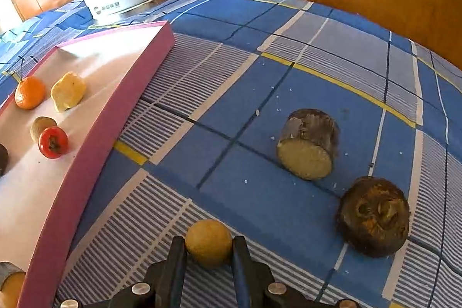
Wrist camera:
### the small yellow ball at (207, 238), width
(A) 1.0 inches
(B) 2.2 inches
(A)

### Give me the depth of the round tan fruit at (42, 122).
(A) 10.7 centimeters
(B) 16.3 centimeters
(B)

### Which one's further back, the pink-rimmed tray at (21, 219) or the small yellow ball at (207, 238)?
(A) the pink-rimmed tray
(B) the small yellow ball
(A)

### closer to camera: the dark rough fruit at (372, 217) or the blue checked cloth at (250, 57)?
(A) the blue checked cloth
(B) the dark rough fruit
(B)

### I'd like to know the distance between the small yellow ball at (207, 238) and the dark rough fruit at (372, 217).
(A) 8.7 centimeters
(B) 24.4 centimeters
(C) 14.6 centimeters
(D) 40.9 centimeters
(A)

